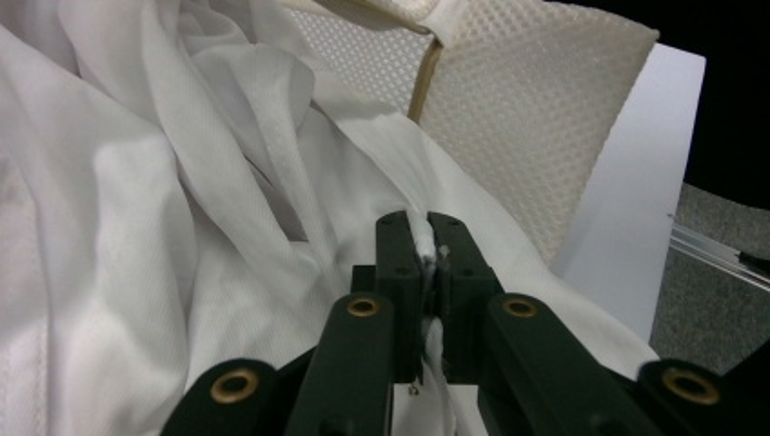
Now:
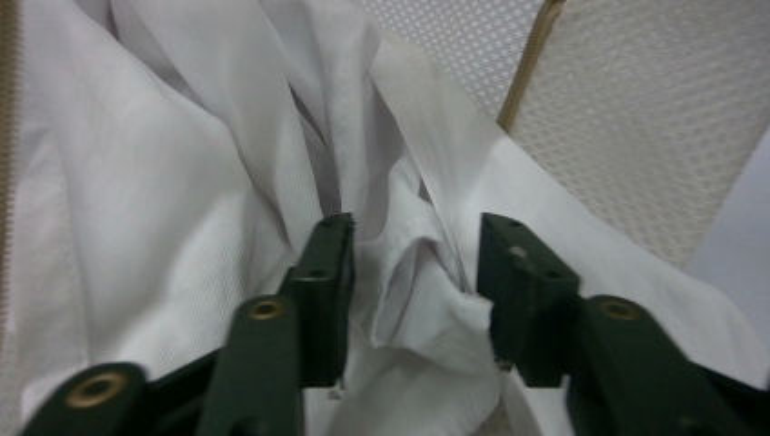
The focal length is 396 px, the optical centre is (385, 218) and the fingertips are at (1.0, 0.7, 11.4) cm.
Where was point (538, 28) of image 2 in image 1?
[424, 69]
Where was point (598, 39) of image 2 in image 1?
[470, 78]
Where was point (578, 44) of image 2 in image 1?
[455, 83]
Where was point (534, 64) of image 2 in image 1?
[424, 99]
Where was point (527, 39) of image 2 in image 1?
[415, 79]
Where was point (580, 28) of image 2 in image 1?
[455, 70]
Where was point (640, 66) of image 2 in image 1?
[504, 100]
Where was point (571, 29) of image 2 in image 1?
[448, 71]
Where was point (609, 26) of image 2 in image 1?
[477, 68]
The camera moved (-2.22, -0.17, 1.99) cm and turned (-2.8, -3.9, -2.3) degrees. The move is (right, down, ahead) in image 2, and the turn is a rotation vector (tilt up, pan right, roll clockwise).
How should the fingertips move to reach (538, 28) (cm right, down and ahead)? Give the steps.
Same point in image 1: (424, 69)
Lens distortion: small
With the camera's turn undone = (424, 69) rotated by (2.8, 3.9, 2.3) degrees = (459, 47)
Disparity in x = 459 - 538 = -79 px
Pixels from centre = 459 - 385 = 74 px
Depth = (focal length * move right - pixels from centre * move ahead) / disparity = (396 * (-2.22) - 74 * 1.99) / (-79) = (-879.12 - 147.26) / (-79) = -1026.38 / (-79) = 13.0 cm
Right of the camera = (x - centre x) * depth / focal length = (538 - 385) * 13.0 / 396 = 5.0 cm
Down from the camera = (y - centre y) * depth / focal length = (28 - 218) * 13.0 / 396 = -6.2 cm
Offset = (right, down, depth) - fingertips = (5.0, -6.2, 13.0) - (1.0, 0.7, 11.4) = (4.0, -6.9, 1.6) cm
Would closing now pinch that exact spot? no
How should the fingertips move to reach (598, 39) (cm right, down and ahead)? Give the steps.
Same point in image 1: (470, 78)
Lens distortion: small
With the camera's turn undone = (470, 78) rotated by (2.8, 3.9, 2.3) degrees = (507, 57)
Disparity in x = 507 - 598 = -91 px
Pixels from centre = 507 - 385 = 122 px
Depth = (focal length * move right - pixels from centre * move ahead) / disparity = (396 * (-2.22) - 122 * 1.99) / (-91) = (-879.12 - 242.78) / (-91) = -1121.9 / (-91) = 12.3 cm
Right of the camera = (x - centre x) * depth / focal length = (598 - 385) * 12.3 / 396 = 6.6 cm
Down from the camera = (y - centre y) * depth / focal length = (39 - 218) * 12.3 / 396 = -5.6 cm
Offset = (right, down, depth) - fingertips = (6.6, -5.6, 12.3) - (1.0, 0.7, 11.4) = (5.6, -6.3, 0.9) cm
Would closing now pinch that exact spot? no
